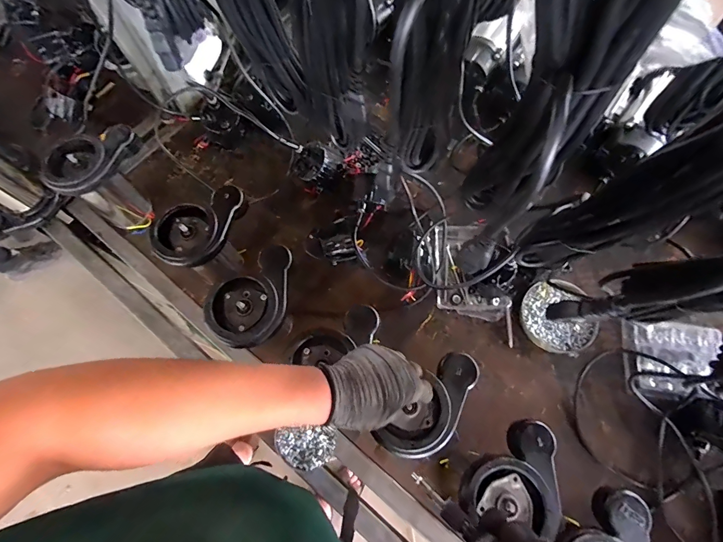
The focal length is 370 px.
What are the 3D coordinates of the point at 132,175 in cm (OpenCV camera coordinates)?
(-54.4, -22.6, 87.0)

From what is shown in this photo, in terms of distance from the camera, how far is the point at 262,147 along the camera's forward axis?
87.4 cm

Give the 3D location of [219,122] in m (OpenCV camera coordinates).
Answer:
(-0.328, -0.342, 0.844)

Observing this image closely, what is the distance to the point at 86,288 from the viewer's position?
1.72 metres

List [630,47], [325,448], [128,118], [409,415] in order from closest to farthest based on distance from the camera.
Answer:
1. [630,47]
2. [409,415]
3. [325,448]
4. [128,118]

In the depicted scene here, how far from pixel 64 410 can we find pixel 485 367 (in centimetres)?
63.4

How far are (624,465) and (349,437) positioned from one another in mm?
481

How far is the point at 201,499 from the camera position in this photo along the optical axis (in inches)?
13.98

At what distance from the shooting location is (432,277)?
703 mm

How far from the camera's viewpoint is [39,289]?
159.9 centimetres

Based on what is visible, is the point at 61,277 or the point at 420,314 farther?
the point at 61,277

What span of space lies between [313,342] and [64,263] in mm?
1640

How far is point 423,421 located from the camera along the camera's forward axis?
1.637 ft

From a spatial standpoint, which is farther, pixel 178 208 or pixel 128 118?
pixel 128 118

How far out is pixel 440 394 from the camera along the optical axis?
50.7 centimetres

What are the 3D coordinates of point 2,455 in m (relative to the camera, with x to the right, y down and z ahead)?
(-0.241, 0.124, 0.244)

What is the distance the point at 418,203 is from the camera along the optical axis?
83.9 cm

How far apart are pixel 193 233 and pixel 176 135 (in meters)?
0.41

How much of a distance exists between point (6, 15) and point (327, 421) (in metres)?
1.33

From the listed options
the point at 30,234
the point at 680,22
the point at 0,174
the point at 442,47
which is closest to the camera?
the point at 680,22

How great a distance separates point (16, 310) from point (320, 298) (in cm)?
164.4

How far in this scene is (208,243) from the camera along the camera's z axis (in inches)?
23.26

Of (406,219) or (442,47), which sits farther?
(406,219)
